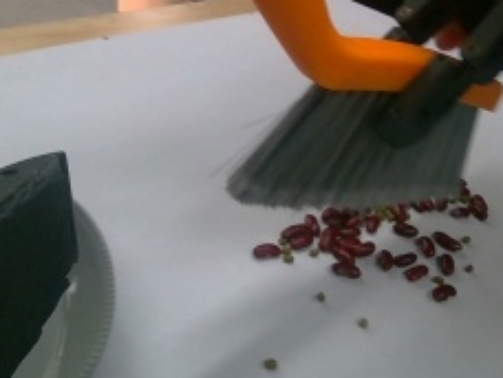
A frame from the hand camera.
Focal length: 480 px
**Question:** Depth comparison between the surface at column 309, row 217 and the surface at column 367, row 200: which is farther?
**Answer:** The surface at column 309, row 217.

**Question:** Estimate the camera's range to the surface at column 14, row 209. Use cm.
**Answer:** Approx. 7.2 cm.

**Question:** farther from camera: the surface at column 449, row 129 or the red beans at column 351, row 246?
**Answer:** The red beans at column 351, row 246.

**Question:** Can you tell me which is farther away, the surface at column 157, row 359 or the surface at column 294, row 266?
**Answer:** The surface at column 294, row 266.

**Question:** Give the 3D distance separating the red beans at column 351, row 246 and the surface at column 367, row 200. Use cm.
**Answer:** Approx. 6.5 cm.

